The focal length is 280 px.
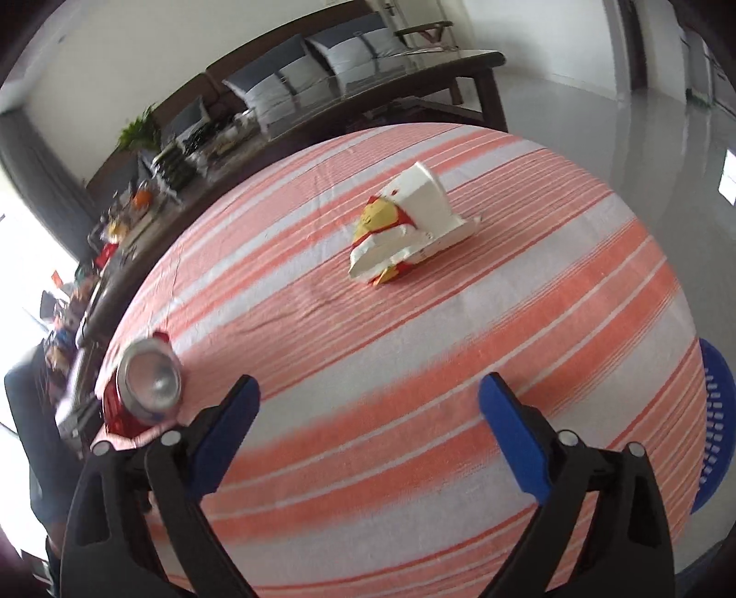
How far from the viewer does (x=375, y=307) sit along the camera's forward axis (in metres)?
0.16

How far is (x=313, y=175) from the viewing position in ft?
1.05

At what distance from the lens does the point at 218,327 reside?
0.21 metres

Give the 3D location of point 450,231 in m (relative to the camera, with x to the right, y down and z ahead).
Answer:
(0.050, -0.043, 0.161)

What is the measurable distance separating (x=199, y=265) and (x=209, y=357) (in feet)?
0.53

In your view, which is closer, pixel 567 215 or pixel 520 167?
pixel 567 215

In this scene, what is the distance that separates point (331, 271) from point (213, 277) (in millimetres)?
156

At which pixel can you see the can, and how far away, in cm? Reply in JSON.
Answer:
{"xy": [147, 386], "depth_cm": 15.6}

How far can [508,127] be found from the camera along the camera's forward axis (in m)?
1.07

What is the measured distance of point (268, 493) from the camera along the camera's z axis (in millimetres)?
117

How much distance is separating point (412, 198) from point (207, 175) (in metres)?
0.59

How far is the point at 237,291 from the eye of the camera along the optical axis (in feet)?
0.76

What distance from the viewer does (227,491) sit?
0.407ft

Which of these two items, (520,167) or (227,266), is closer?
(520,167)

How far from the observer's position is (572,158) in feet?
2.62

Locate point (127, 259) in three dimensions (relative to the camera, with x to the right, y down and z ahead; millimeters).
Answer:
(-571, -106, 487)

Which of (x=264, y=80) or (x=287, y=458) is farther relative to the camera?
(x=264, y=80)

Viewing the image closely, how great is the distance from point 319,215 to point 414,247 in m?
0.12
